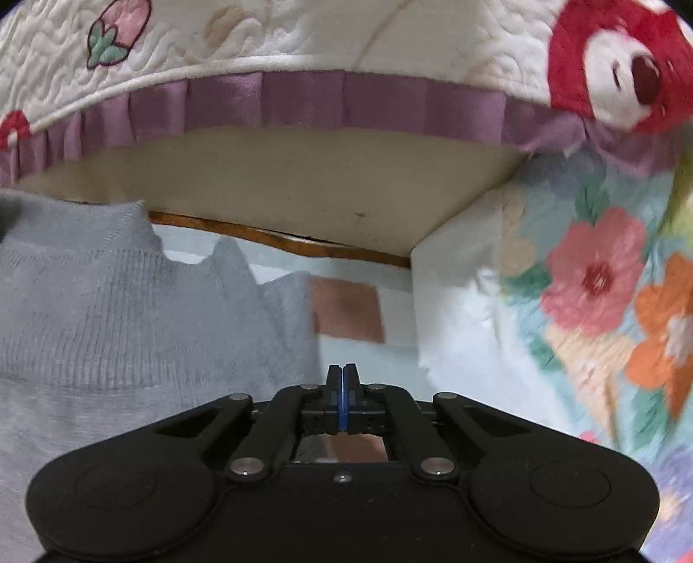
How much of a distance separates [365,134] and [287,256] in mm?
130

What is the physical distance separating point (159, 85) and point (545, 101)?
296 mm

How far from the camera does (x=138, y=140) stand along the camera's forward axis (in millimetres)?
214

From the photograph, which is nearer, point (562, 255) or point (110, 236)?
point (110, 236)

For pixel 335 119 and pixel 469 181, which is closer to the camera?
pixel 335 119

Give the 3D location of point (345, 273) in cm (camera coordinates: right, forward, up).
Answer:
(0.5, 30.4, 2.5)

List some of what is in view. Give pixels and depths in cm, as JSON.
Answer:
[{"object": "floral cover", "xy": [607, 303], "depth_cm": 28.5}, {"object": "sheet", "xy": [373, 360], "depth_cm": 24.5}, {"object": "purple frill", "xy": [303, 102], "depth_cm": 20.2}]

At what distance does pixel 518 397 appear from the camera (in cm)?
25.2

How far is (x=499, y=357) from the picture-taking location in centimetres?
27.6

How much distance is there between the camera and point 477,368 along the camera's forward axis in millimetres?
264

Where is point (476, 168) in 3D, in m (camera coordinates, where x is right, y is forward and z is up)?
(0.123, 0.260, 0.120)

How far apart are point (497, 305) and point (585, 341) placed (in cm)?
13.6

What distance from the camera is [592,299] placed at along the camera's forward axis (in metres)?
0.291

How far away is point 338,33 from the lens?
0.168m

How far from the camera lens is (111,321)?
0.181m

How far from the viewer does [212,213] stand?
0.951 ft

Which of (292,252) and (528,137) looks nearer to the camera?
(528,137)

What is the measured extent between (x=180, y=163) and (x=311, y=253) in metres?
0.151
